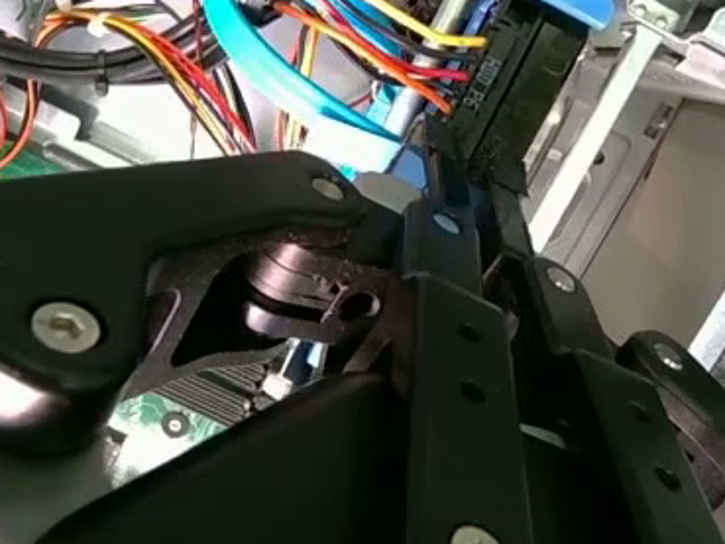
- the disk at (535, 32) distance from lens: 16.2cm
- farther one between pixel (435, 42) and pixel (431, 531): pixel (435, 42)
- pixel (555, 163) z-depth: 17.8cm
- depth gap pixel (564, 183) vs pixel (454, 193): 3.5cm
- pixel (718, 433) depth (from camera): 10.7cm
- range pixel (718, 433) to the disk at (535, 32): 9.3cm
